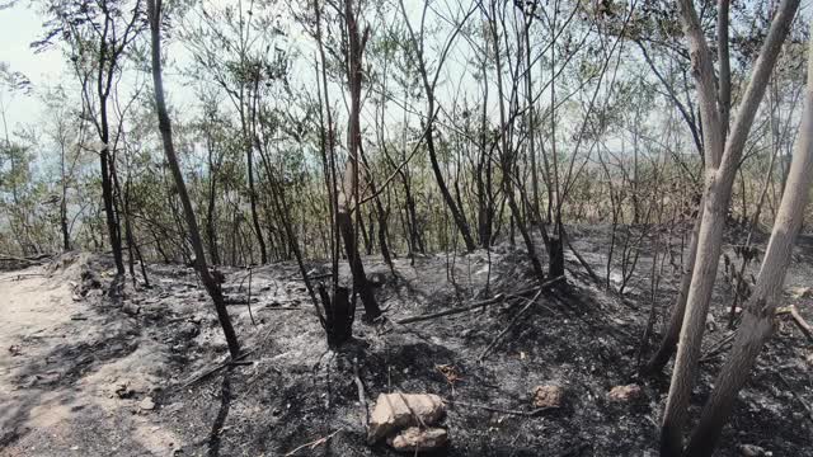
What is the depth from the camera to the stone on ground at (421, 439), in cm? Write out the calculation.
Edges: (388, 439), (448, 441)
Real size parallel to the image plane ≈ 31.8 cm
Apparent size = √((448 - 388)² + (441 - 439)²) = 60 px
Focal length ≈ 550 px
Depth = focal length · real size / apparent size = 550 · 31.8 / 60 = 291.5 cm
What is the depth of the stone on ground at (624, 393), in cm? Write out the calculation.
Edges: (607, 395), (641, 391)
Real size parallel to the image plane ≈ 20.3 cm
Apparent size = √((641 - 607)² + (395 - 391)²) = 34 px
Depth = focal length · real size / apparent size = 550 · 20.3 / 34 = 328.4 cm
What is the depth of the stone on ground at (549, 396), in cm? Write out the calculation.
Edges: (532, 396), (563, 396)
Real size parallel to the image plane ≈ 18.3 cm
Apparent size = 563 - 532 = 31 px
Depth = focal length · real size / apparent size = 550 · 18.3 / 31 = 324.7 cm
